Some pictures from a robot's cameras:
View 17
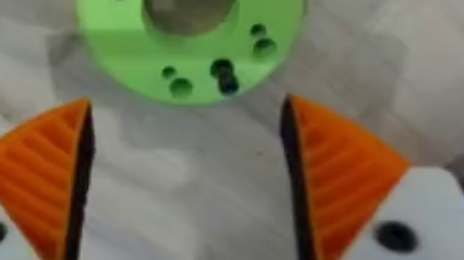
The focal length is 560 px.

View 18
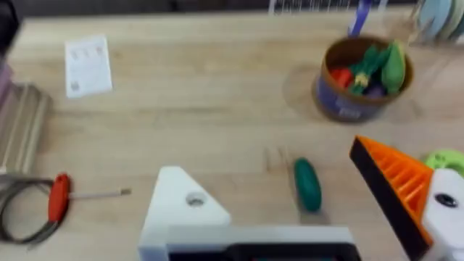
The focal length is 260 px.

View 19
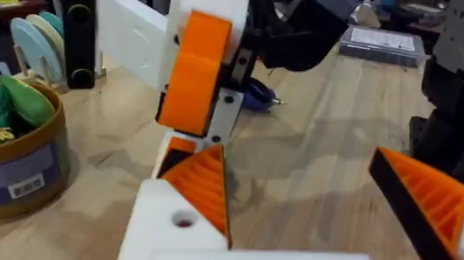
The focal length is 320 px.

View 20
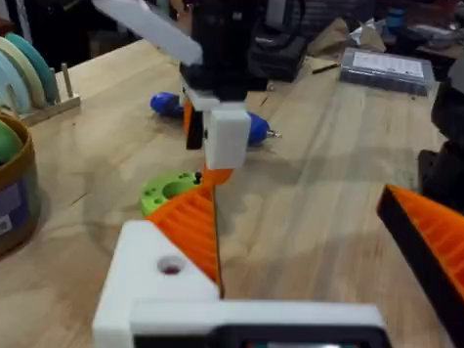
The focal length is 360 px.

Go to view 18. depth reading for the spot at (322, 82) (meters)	0.437
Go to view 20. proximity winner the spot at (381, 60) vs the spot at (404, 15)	spot at (381, 60)
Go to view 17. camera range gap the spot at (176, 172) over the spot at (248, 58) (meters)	0.054
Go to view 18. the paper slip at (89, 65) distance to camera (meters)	0.580
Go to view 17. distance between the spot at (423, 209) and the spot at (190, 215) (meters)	0.152
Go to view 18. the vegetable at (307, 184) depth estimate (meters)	0.404
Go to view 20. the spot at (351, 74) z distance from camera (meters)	0.806
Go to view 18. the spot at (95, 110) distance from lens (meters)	0.520
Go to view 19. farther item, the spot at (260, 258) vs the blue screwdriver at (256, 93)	blue screwdriver at (256, 93)
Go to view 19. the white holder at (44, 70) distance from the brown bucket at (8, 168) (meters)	0.300
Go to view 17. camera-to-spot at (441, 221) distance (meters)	0.167
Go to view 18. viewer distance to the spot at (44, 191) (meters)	0.446
